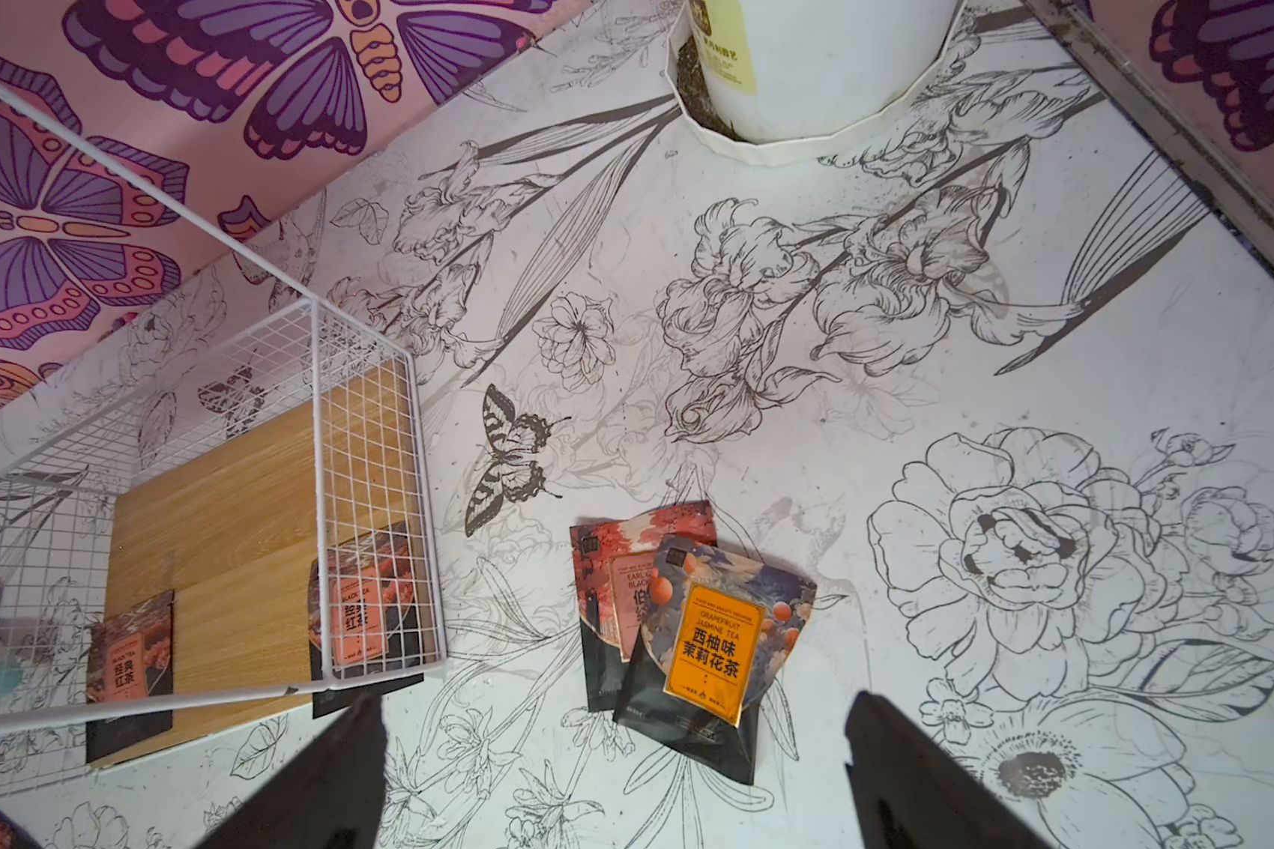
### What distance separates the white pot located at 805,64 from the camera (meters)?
The camera is 0.244 m from the white pot located at 805,64.

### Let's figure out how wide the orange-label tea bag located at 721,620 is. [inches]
1.4 in or so.

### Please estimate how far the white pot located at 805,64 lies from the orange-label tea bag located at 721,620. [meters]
Estimated: 0.254 m.

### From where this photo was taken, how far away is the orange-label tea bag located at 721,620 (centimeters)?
That's 24.4 cm.

